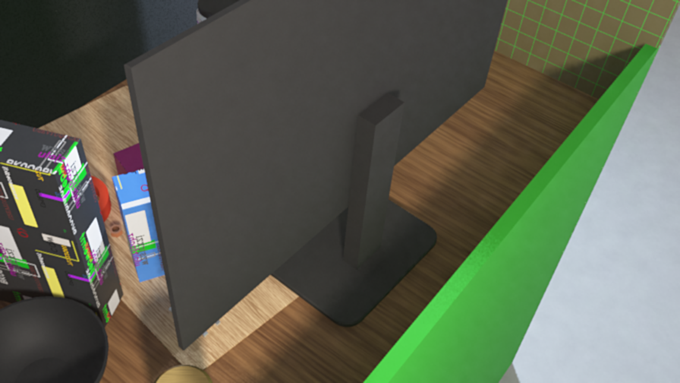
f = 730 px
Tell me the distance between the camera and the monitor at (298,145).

754 millimetres

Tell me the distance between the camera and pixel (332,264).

1017 millimetres

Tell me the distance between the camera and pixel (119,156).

1057 millimetres

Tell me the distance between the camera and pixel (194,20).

1845 millimetres

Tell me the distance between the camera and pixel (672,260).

2257 millimetres

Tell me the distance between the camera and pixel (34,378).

883 millimetres

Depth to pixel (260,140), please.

690 millimetres

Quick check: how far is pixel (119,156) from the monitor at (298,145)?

410 millimetres

